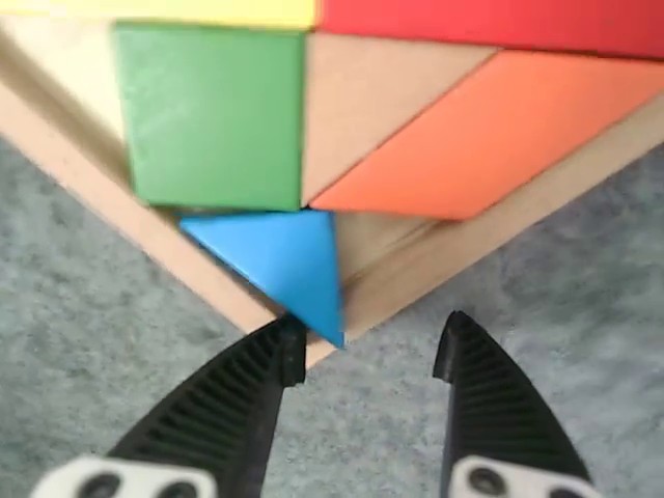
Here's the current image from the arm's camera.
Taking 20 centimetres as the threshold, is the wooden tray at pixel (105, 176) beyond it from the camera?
no

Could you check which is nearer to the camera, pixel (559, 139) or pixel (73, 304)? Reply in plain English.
I'd say pixel (559, 139).

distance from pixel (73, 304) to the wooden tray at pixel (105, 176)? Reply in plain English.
The distance is about 3.9 centimetres.

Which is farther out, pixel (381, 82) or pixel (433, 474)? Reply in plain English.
Pixel (433, 474).

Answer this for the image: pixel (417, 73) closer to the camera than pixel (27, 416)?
yes

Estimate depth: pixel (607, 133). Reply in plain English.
Somewhere near 10.0 centimetres.

